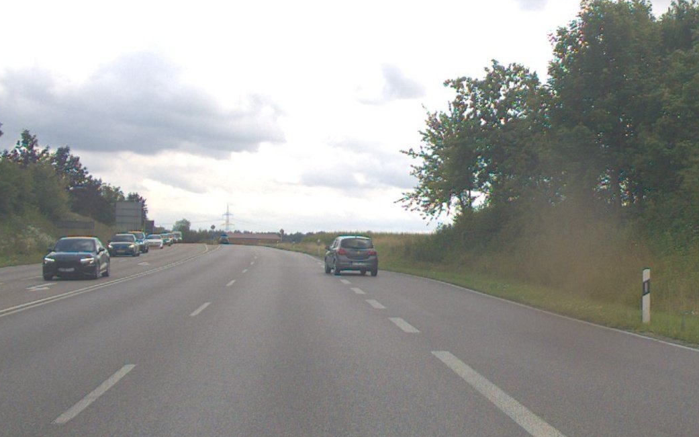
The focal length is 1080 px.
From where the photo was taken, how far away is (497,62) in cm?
5543

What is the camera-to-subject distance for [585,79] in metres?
41.3

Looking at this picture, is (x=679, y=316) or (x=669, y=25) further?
(x=669, y=25)

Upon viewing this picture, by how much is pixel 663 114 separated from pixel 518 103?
1274cm

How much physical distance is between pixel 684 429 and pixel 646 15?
1423 inches

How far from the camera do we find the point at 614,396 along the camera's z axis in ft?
33.6

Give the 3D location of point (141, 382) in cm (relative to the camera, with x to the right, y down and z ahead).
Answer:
(-217, 164, 1161)

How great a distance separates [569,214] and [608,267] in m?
8.13

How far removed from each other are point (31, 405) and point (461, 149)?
4454 cm

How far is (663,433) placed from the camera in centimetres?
831

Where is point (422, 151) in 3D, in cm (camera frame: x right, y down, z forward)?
(405, -356, 6030)

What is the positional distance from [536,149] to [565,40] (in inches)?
271

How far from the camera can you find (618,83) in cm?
4090

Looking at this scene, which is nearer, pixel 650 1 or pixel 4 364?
pixel 4 364

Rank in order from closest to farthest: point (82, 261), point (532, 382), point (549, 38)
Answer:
point (532, 382)
point (82, 261)
point (549, 38)

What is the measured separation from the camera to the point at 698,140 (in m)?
37.5

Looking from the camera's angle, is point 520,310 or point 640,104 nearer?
point 520,310

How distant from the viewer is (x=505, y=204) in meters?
51.0

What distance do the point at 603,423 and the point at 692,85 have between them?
101 ft

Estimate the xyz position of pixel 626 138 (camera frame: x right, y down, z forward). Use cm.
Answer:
(1073, -297, 4125)

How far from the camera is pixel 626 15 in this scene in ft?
135

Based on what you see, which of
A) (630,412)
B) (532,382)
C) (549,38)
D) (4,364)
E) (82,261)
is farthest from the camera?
(549,38)

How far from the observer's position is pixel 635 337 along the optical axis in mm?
17399
